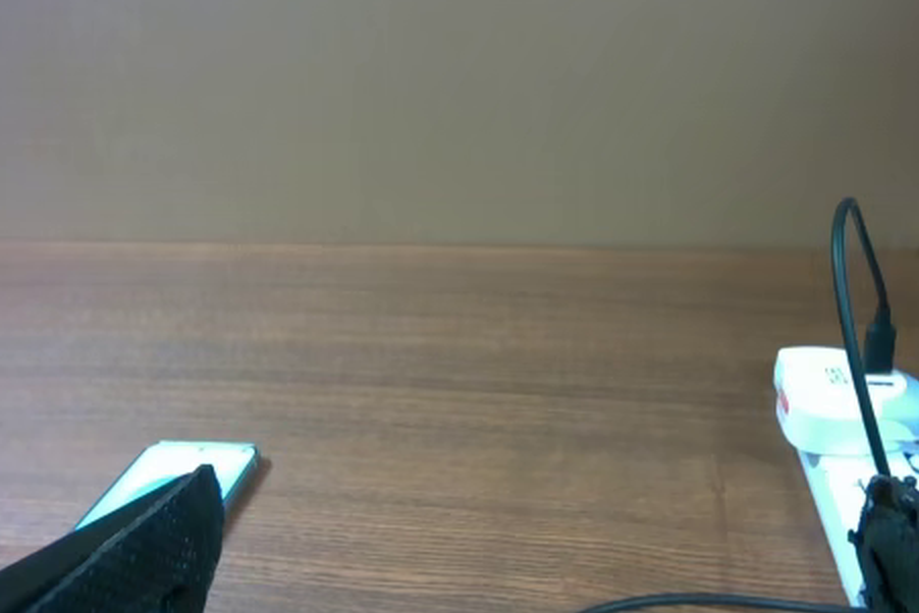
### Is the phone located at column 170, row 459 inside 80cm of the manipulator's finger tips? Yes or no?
Yes

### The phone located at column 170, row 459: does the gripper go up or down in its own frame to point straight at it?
Down

